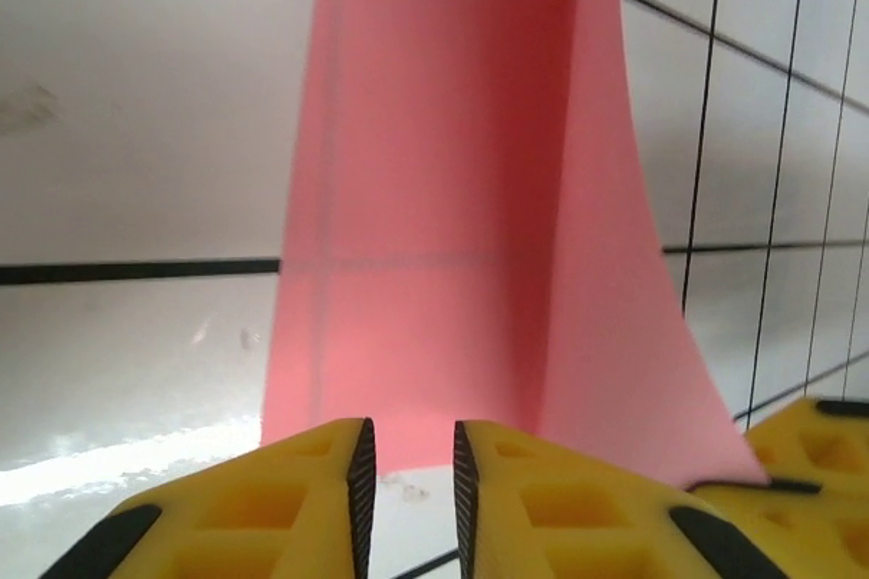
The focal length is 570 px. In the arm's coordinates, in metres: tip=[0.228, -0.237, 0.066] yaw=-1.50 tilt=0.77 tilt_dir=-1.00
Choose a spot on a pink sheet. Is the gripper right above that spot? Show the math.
Pink sheet: at (474, 273)
Spot straight below the gripper: (260, 356)
Error right in the picture: about 0.072 m
Error up in the picture: about 0.012 m
Picture right, in the arm's axes = (cos(yaw), sin(yaw)) = (cos(-1.50), sin(-1.50)) = (0.071, -0.997)
Picture up, in the arm's axes = (-sin(yaw), cos(yaw)) = (0.997, 0.071)
Move = error right * picture right + error up * picture up = 0.072 * (0.071, -0.997) + 0.012 * (0.997, 0.071) = (0.017, -0.071) m
Target = tip + move = (0.228, -0.237) + (0.017, -0.071) = (0.245, -0.308) m
Distance to move = sqrt(0.017^2 + (-0.071)^2) = 0.073 m
Lined up (within 0.02 m)? 0.073 >= 0.02, so no
